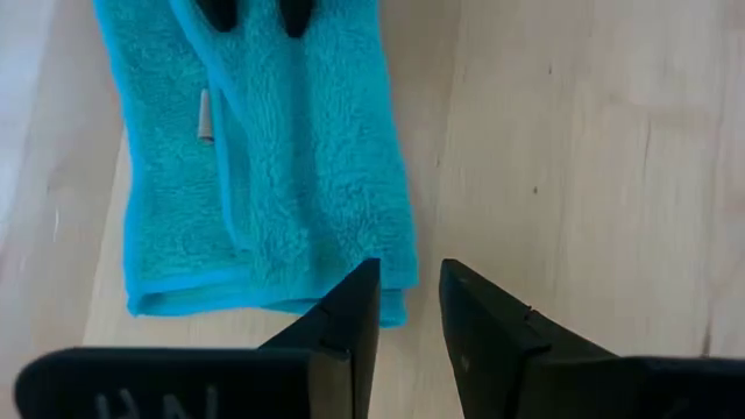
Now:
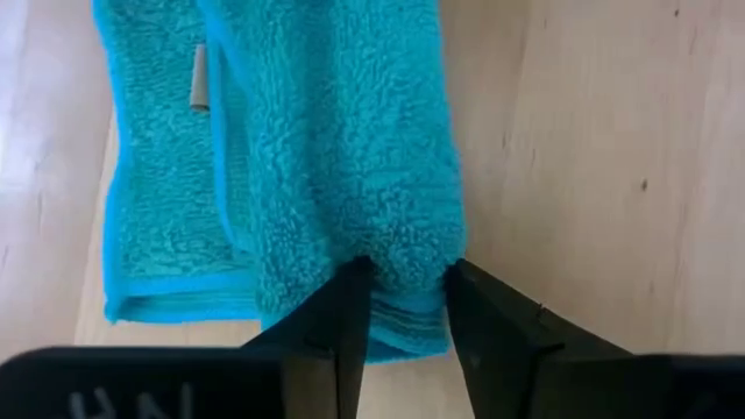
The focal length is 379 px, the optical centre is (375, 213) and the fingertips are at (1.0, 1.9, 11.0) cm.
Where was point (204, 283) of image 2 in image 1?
[210, 279]
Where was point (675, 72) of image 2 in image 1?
[552, 111]
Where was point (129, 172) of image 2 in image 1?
[144, 192]
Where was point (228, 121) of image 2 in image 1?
[230, 148]
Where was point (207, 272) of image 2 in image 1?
[213, 270]
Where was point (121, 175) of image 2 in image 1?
[137, 194]
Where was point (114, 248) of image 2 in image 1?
[134, 254]
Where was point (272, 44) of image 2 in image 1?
[266, 89]
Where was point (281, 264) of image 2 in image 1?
[272, 248]
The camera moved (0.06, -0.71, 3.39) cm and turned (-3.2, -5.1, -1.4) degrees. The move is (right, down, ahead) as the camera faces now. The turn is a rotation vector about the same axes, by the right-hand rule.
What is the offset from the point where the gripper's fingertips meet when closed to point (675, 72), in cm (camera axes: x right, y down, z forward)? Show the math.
Same point in image 1: (552, 111)
Lens distortion: small
Corrected for the turn = (552, 111) rotated by (3.2, 5.1, 1.4) degrees = (601, 87)
Disparity in x = 601 − 675 = -74 px
Pixels from centre = 601 − 375 = 226 px
Depth = (focal length × move right − pixels from centre × move ahead) ÷ disparity = (379 × 0.06 − 226 × 3.39) ÷ (-74) = (22.74 − 766.14) ÷ (-74) = -743.4 ÷ (-74) = 10.0 cm
Right of the camera = (x − centre x) × depth ÷ focal length = (675 − 375) × 10.0 ÷ 379 = 7.9 cm
Down from the camera = (y − centre y) × depth ÷ focal length = (72 − 213) × 10.0 ÷ 379 = -3.7 cm
From the fingertips = (right, down, depth) − fingertips = (7.9, -3.7, 10.0) − (1.0, 1.9, 11.0) = (6.9, -5.6, -1.0) cm
Between the fingers? no
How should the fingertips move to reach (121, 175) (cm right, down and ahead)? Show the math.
Same point in image 1: (137, 194)
Lens distortion: small
Corrected for the turn = (137, 194) rotated by (3.2, 5.1, 1.4) degrees = (181, 169)
Disparity in x = 181 − 121 = 60 px
Pixels from centre = 181 − 375 = -194 px
Depth = (focal length × move right − pixels from centre × move ahead) ÷ disparity = (379 × 0.06 − (-194) × 3.39) ÷ 60 = (22.74 − (-657.66)) ÷ 60 = 680.4 ÷ 60 = 11.3 cm
Right of the camera = (x − centre x) × depth ÷ focal length = (121 − 375) × 11.3 ÷ 379 = -7.6 cm
Down from the camera = (y − centre y) × depth ÷ focal length = (175 − 213) × 11.3 ÷ 379 = -1.1 cm
From the fingertips = (right, down, depth) − fingertips = (-7.6, -1.1, 11.3) − (1.0, 1.9, 11.0) = (-8.6, -3.0, 0.3) cm
Between the fingers? no
